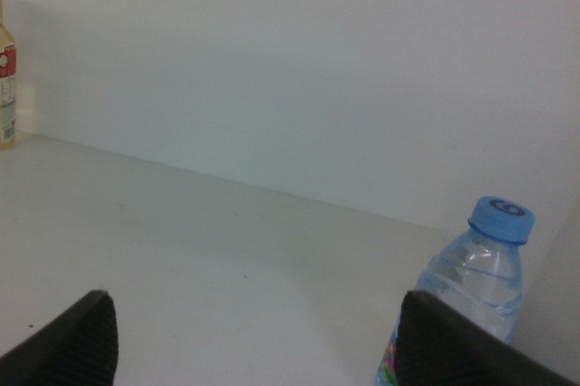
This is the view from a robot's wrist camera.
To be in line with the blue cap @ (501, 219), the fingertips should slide 5.2 in to the right.
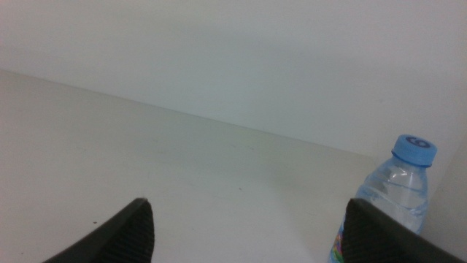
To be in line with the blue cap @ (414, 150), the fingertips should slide 5.2 in to the right.
